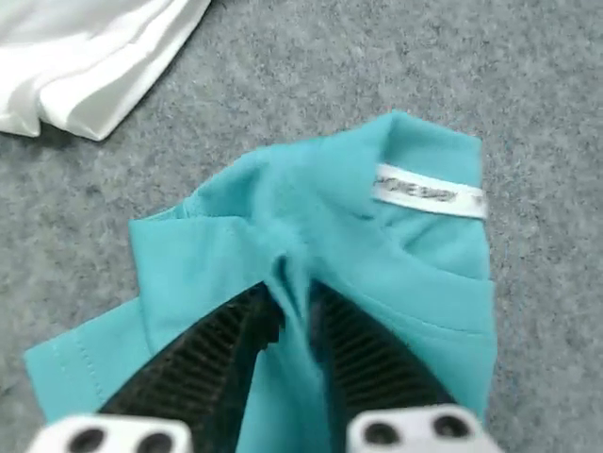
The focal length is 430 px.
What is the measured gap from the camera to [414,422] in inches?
2.95

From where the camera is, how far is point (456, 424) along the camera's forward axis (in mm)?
76

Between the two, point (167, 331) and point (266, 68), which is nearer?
point (167, 331)

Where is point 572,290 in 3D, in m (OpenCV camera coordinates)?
(0.110, 0.028, 0.171)

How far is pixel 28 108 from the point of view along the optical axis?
0.422 ft

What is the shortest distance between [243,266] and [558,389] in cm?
13.1

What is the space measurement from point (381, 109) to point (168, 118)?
3.15 inches

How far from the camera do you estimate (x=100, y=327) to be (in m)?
0.138

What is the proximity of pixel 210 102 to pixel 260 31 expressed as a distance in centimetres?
3.5

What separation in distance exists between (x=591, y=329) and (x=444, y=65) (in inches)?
4.75

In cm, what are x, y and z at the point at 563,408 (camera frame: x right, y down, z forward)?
(10.3, 7.2, 16.4)

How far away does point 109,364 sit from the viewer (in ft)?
0.433

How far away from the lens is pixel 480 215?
0.149m

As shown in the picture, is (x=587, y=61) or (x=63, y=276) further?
(x=587, y=61)

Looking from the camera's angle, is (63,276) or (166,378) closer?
(166,378)

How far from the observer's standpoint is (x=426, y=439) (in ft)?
0.242

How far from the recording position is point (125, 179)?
0.147 meters
